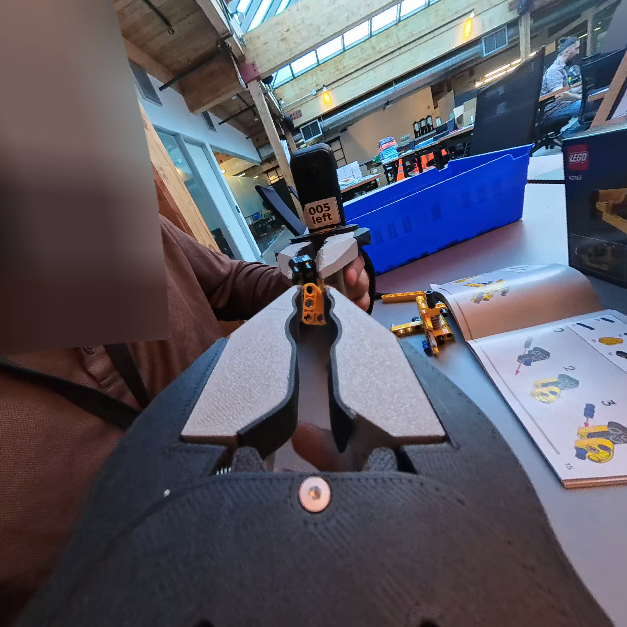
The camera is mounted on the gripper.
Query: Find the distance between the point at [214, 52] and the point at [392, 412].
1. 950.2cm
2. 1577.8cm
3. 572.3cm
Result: 3. 572.3cm
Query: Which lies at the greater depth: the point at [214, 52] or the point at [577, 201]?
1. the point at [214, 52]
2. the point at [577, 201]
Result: 1. the point at [214, 52]
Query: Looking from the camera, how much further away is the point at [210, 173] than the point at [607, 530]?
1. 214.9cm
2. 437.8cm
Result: 2. 437.8cm
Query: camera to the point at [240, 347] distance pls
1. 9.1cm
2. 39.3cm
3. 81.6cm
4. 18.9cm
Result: 1. 9.1cm
